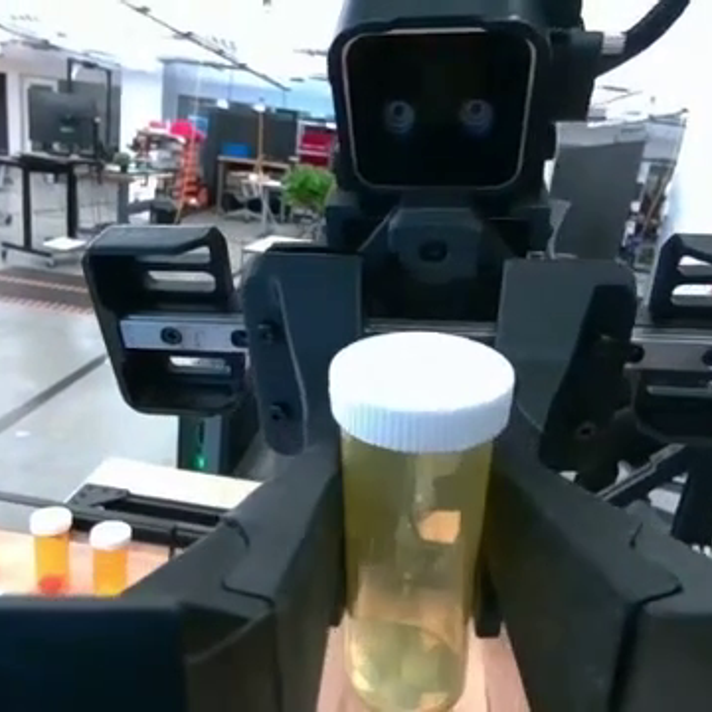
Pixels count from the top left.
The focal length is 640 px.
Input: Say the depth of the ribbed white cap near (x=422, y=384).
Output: Its depth is about 9.1 centimeters.
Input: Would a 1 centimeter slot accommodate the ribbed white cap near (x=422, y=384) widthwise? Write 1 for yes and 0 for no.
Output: 0
